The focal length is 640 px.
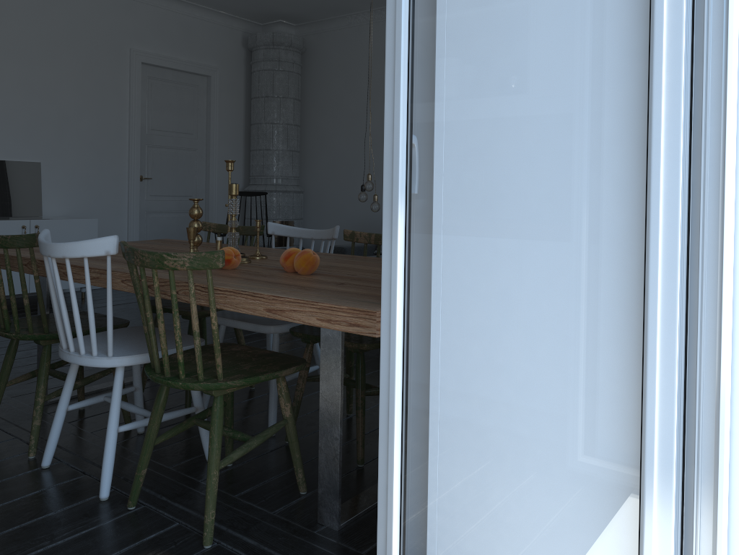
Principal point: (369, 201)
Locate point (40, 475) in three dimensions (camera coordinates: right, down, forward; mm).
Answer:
(-1135, 941, 2189)

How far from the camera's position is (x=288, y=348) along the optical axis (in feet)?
13.2

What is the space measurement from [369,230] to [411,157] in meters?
9.23

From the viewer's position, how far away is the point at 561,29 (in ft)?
54.0

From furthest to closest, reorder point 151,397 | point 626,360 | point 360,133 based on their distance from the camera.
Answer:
point 626,360
point 360,133
point 151,397

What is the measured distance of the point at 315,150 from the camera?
791cm

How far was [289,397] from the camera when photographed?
206 cm

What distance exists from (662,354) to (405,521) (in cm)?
1492

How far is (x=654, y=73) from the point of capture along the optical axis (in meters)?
0.98

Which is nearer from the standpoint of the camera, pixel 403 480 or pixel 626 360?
pixel 403 480

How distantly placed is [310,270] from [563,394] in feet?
50.2

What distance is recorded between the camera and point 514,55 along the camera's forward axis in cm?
1660

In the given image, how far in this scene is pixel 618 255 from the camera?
1642cm

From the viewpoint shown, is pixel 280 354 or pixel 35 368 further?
pixel 35 368

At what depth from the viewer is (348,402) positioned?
9.22 ft

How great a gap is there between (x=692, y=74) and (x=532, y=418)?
52.6ft

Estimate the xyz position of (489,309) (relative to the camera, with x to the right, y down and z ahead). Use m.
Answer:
(3.09, 2.77, 16.33)

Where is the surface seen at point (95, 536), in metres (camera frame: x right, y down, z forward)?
(-0.78, 0.95, 1.80)

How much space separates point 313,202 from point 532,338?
33.5 ft

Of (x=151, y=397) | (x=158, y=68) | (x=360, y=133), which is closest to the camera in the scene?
(x=151, y=397)

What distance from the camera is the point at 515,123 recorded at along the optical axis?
55.0ft

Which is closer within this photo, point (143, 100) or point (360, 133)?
point (143, 100)

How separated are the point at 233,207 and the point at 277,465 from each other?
97cm
